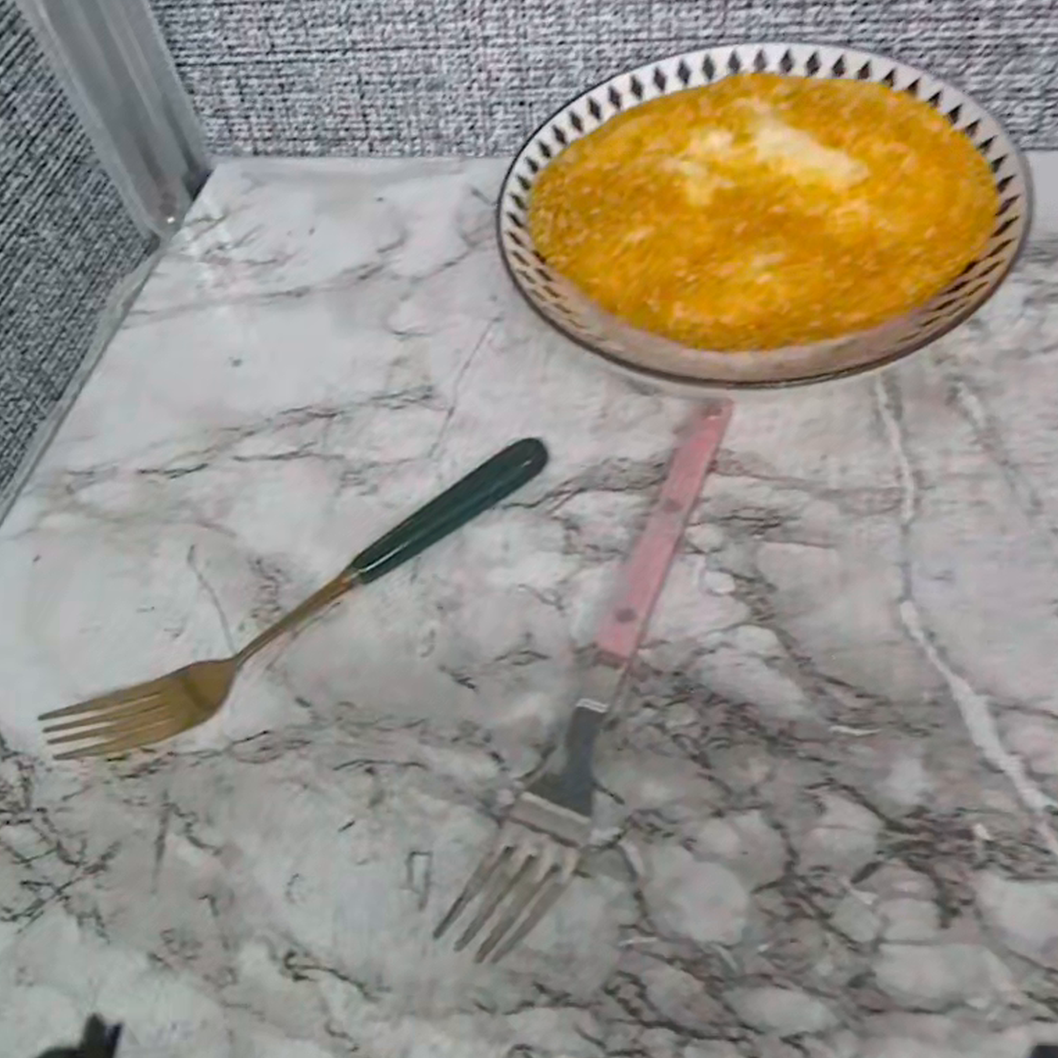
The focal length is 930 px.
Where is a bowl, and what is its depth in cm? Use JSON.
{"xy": [637, 351], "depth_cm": 34.5}
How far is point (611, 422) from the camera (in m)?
0.356
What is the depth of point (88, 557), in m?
0.350
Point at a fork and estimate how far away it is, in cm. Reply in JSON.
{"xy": [120, 722], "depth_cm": 30.8}
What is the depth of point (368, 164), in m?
0.478
